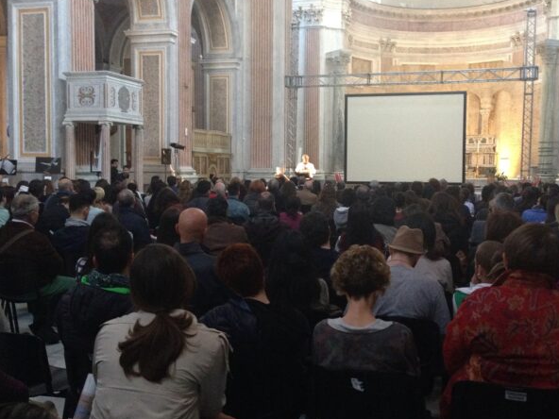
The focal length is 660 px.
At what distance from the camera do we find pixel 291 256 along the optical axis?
11.9ft

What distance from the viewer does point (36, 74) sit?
40.5 feet

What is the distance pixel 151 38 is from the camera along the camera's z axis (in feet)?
54.5

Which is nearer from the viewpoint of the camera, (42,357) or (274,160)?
(42,357)

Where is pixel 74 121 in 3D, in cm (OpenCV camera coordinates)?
(-380, -163, 1226)

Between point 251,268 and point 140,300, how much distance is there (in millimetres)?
710

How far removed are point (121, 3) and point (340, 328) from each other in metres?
22.3

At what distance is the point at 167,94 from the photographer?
55.0ft

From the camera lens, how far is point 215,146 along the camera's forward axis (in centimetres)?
1988

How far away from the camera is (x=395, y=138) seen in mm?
20562

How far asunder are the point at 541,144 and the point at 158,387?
23332 mm

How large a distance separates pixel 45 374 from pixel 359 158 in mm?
18323

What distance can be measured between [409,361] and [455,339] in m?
0.32

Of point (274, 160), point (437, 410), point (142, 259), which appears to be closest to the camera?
point (142, 259)

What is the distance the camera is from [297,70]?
24.5m

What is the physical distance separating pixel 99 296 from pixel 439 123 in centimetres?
1821

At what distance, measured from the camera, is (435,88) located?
97.5ft

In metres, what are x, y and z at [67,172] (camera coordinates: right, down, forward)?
(-3.95, -0.70, 12.38)

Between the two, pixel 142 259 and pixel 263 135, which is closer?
pixel 142 259

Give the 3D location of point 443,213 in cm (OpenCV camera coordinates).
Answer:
(160, 4, 639)

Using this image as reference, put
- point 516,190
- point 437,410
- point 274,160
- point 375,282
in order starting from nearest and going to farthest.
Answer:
point 375,282 → point 437,410 → point 516,190 → point 274,160

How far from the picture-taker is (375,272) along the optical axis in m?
2.98

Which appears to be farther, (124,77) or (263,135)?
(263,135)
